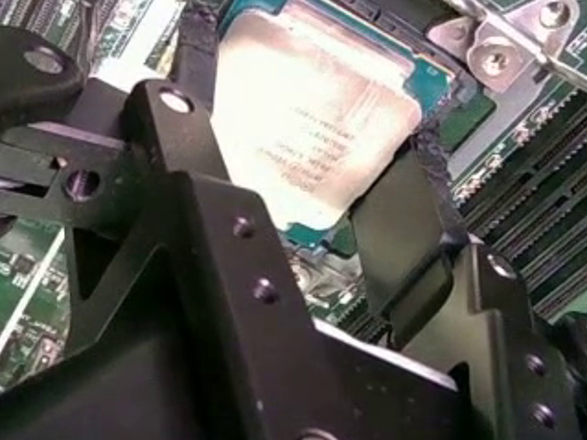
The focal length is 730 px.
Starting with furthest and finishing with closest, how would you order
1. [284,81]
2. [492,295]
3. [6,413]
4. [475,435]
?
1. [284,81]
2. [492,295]
3. [475,435]
4. [6,413]

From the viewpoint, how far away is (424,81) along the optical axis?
0.473 feet

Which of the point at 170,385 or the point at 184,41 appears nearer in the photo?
the point at 170,385

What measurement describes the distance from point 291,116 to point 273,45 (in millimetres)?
15

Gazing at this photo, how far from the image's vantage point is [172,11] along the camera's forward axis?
0.142 meters

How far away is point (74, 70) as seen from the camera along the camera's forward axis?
102 millimetres

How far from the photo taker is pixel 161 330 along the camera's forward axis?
7.6 cm

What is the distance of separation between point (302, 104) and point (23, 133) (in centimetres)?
6.1

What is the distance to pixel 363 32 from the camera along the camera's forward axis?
0.138m

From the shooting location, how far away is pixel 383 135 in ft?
0.478

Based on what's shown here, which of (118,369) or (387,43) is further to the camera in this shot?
(387,43)

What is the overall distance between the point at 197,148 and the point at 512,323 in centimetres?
4.9

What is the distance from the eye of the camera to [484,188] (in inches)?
6.49

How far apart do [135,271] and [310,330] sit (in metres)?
0.025

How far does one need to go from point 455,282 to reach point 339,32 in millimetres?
52

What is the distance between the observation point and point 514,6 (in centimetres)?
13.9

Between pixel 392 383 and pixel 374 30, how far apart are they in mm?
75

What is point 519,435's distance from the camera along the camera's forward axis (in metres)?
0.082

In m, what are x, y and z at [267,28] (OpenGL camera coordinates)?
(-0.005, 0.036, -0.135)

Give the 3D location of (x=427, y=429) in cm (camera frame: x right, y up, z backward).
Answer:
(1.5, -2.3, -8.5)

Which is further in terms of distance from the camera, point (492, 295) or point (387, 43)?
point (387, 43)

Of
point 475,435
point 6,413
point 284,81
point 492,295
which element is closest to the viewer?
point 6,413

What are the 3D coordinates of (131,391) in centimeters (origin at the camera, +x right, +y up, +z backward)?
(-1.5, -1.6, -6.8)
